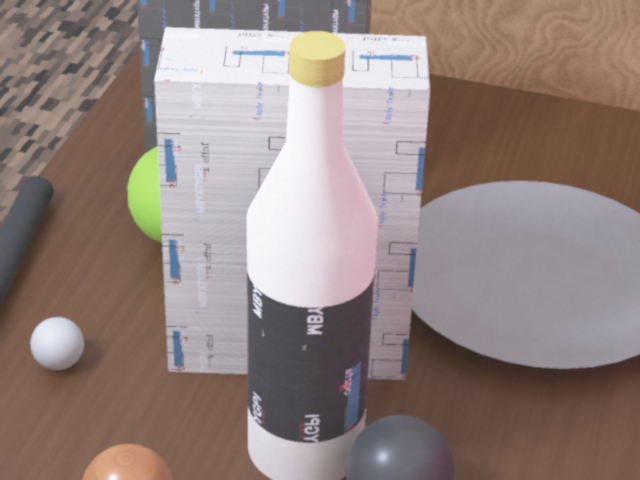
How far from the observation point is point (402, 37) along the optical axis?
3.057 ft

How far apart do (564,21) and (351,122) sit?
54.7 cm

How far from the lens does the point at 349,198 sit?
83.4cm

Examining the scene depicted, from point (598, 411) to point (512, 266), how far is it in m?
0.157

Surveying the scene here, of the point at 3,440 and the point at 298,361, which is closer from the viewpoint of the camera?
the point at 298,361

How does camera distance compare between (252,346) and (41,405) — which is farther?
(41,405)

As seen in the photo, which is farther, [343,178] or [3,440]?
[3,440]

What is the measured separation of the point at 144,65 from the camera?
113.0cm

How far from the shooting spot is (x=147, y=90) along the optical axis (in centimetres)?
114.4

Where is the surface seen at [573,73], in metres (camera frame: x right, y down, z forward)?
(0.242, -0.159, 1.418)

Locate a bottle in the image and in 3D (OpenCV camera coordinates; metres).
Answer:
(310, 282), at (-0.005, 0.024, 0.845)

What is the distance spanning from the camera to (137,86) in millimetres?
1322

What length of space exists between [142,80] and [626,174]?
1.337ft

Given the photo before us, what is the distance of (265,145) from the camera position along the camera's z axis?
2.992 feet

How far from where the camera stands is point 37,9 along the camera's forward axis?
277.7 centimetres

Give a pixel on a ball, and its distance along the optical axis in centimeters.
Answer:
(57, 343), 100.5 centimeters

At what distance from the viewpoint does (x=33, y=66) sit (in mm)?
2615

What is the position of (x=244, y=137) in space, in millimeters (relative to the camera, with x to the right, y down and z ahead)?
(-46, -63, 909)

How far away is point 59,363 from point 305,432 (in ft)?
0.640
